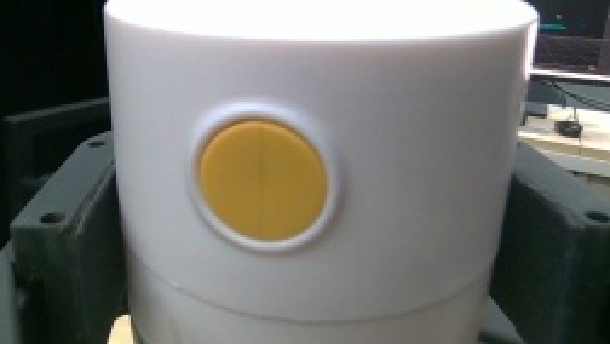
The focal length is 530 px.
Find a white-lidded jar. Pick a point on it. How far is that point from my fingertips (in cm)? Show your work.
Where the fingertips would meet: pixel (293, 171), depth ≈ 11.2 cm
White-lidded jar: pixel (318, 90), depth ≈ 5.7 cm
Forward = object depth - fingertip depth = 5.7 - 11.2 = -5.5 cm
Right of the fingertips ≈ -0.2 cm
Down from the fingertips ≈ -1.3 cm
Total distance = √(forward² + right² + down²) = √((-5.5)² + (-0.2)² + (-1.3)²) = 5.7 cm
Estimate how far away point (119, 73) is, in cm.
6.9
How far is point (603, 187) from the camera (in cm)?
130.8
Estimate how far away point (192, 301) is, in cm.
7.0
